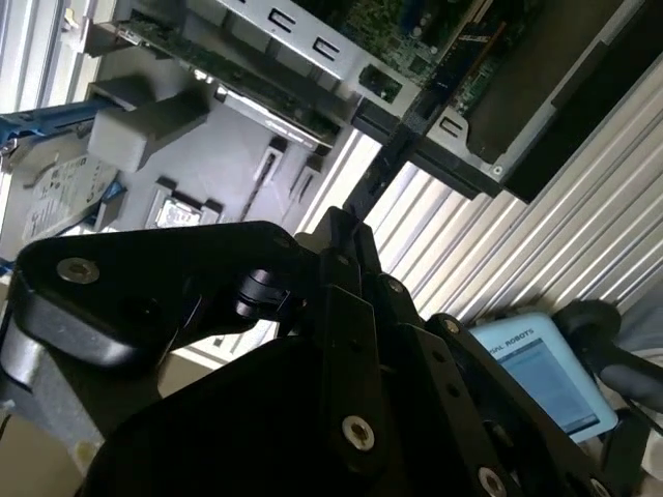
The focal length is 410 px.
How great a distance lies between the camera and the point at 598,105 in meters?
0.19

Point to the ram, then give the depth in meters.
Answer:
(388, 166), 0.150 meters

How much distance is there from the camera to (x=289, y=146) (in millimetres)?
364

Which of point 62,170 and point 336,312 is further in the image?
point 62,170

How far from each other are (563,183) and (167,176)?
37.2cm

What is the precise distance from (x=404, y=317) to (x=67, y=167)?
0.917ft

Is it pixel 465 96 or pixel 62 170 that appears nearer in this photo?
pixel 62 170

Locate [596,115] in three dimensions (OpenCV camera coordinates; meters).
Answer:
(0.127, -0.063, 0.193)

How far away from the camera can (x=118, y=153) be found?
0.23m

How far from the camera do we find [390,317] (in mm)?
107

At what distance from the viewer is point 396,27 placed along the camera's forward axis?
0.31 m

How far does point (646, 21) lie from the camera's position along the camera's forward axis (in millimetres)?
177

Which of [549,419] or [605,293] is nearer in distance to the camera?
[549,419]

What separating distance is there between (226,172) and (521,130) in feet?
0.85

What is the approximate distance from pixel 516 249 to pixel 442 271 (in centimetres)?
7.7

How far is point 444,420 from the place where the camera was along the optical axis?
70 mm

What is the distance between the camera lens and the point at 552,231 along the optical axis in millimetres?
408

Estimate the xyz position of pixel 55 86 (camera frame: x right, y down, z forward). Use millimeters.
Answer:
(-239, -140, 352)
